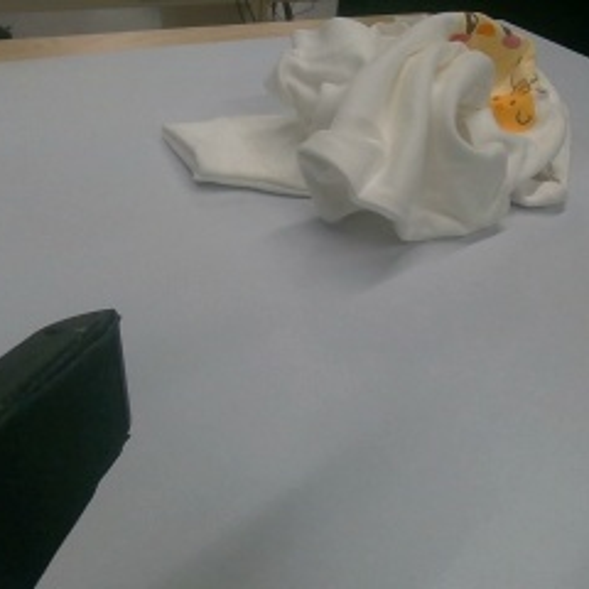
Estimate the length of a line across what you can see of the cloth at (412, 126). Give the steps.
Physical size: about 23.2 cm
Endpoints: (165, 138), (567, 120)
Apparent size = sqrt((567 - 165)^2 + (138 - 120)^2) = 402 px
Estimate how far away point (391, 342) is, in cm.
20.1
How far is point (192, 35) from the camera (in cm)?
48.6
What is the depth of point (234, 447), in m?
0.158
